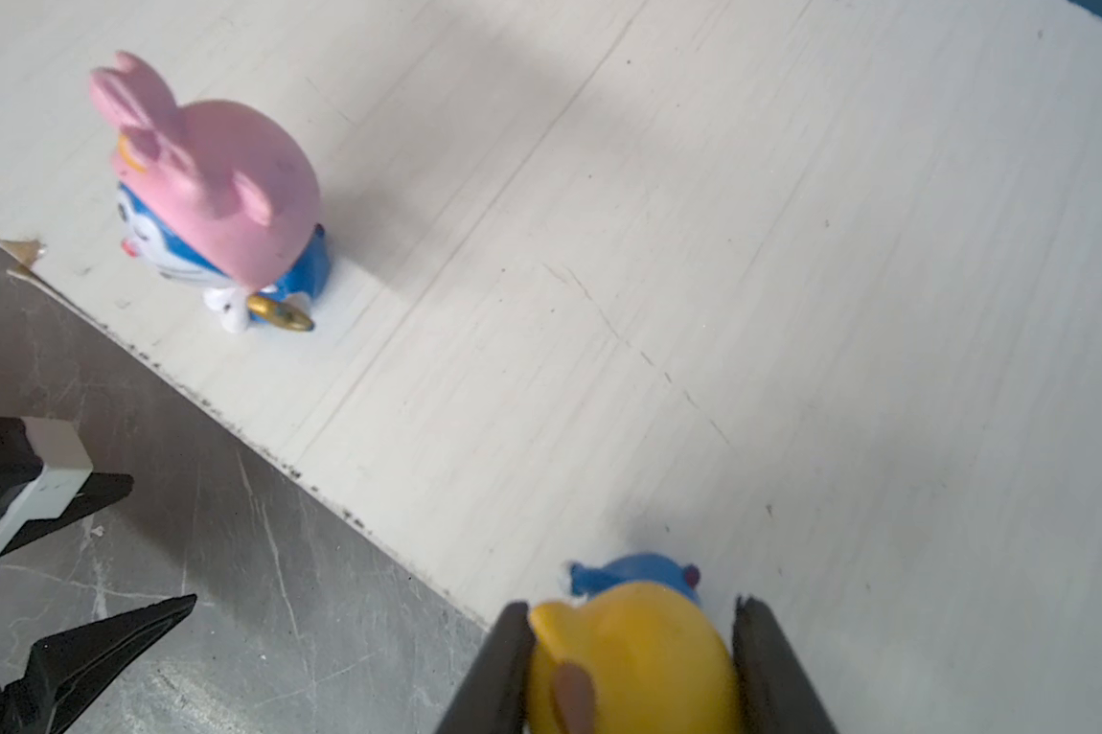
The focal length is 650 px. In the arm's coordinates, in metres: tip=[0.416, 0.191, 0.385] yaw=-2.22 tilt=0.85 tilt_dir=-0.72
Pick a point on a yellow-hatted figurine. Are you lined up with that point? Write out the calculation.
Yellow-hatted figurine: at (633, 717)
Where the gripper would land if lowered straight down: (640, 639)
Error right in the image ≈ -0.003 m
Error up in the image ≈ -0.006 m
Image right, in the arm's axes = (cos(yaw), sin(yaw)) = (cos(-2.22), sin(-2.22)) = (-0.605, -0.797)
Image up, in the arm's axes = (-sin(yaw), cos(yaw)) = (0.797, -0.605)
Move = error right · image right + error up · image up = -0.003 · (-0.605, -0.797) + (-0.006) · (0.797, -0.605) = (-0.003, 0.006) m
New position = tip + move = (0.416, 0.191) + (-0.003, 0.006) = (0.413, 0.197) m
Length of the move = √((-0.003)² + 0.006²) = 0.007 m
Lined up (within 0.02 m)? 0.007 < 0.02, so yes
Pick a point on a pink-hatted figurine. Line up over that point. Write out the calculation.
Pink-hatted figurine: at (216, 199)
Where the gripper would land if lowered straight down: (640, 639)
Error right in the image ≈ -0.063 m
Error up in the image ≈ 0.054 m
Image right, in the arm's axes = (cos(yaw), sin(yaw)) = (cos(-2.22), sin(-2.22)) = (-0.605, -0.797)
Image up, in the arm's axes = (-sin(yaw), cos(yaw)) = (0.797, -0.605)
Move = error right · image right + error up · image up = -0.063 · (-0.605, -0.797) + 0.054 · (0.797, -0.605) = (0.081, 0.018) m
New position = tip + move = (0.416, 0.191) + (0.081, 0.018) = (0.497, 0.209) m
Length of the move = √(0.081² + 0.018²) = 0.083 m
Lined up before moving (within 0.02 m)? 0.083 ≥ 0.02, so no
